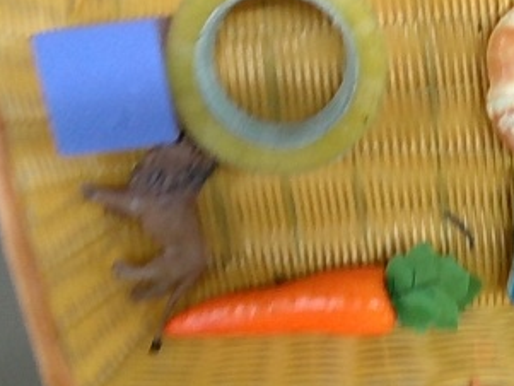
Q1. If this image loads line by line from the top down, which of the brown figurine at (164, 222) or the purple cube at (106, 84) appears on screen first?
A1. the purple cube

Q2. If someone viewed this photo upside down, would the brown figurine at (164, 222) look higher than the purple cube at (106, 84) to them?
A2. yes

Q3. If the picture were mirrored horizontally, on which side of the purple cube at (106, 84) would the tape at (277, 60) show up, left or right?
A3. left

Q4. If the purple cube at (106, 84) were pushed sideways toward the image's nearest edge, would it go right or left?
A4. left

